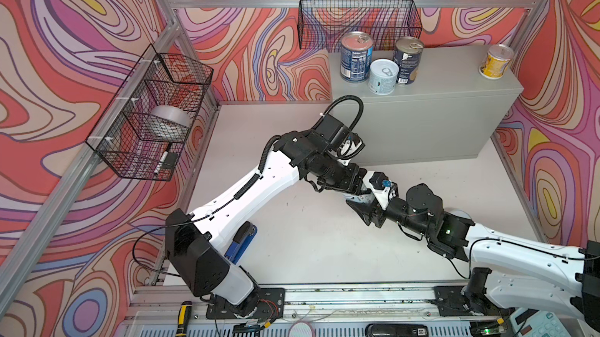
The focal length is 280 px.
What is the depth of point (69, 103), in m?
0.589
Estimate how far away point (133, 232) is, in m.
0.773
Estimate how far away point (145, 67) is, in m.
0.789
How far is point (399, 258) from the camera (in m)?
0.824
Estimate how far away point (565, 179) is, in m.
0.832
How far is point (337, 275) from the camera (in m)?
0.793
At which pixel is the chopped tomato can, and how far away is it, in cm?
(408, 50), 73.1 cm
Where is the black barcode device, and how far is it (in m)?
(373, 332), 0.656 m
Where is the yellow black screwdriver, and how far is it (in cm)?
(184, 312), 70.6 cm
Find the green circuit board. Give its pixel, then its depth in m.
(241, 331), 0.716 m
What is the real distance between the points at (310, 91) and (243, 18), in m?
0.401
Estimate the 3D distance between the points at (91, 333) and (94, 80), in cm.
56.8
